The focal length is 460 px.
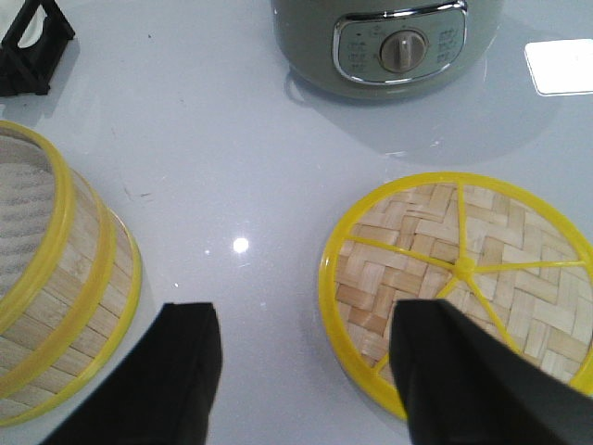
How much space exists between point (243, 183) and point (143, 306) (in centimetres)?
15.1

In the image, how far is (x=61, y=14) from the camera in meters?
0.606

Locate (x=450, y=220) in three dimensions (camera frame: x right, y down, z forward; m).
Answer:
(0.129, 0.007, 0.377)

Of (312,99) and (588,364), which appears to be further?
(312,99)

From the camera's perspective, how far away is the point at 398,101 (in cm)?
49.6

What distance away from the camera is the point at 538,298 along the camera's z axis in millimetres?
335

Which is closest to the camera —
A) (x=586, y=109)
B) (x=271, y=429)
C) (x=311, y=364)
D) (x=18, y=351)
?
(x=18, y=351)

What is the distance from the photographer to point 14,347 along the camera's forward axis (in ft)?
0.982

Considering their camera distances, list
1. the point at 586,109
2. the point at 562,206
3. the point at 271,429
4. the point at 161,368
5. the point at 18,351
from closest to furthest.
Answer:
the point at 161,368 < the point at 18,351 < the point at 271,429 < the point at 562,206 < the point at 586,109

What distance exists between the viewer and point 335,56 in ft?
1.410

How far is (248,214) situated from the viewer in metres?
0.444

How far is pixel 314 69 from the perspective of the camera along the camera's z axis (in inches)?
18.36

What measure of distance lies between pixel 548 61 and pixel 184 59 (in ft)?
1.383

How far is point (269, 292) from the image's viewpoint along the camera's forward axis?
398mm

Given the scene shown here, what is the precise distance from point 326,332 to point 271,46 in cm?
37.3

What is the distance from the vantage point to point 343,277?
37.3cm

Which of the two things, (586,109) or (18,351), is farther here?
(586,109)

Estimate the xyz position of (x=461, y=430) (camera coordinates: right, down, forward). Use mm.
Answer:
(27, 34, 73)

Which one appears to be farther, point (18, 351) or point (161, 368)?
point (18, 351)

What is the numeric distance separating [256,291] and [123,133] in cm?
25.8

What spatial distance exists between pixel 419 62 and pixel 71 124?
0.396m

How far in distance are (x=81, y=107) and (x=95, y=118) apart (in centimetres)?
3.2

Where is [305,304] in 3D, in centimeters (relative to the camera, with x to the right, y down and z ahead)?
(1.0, 7.9, 38.9)
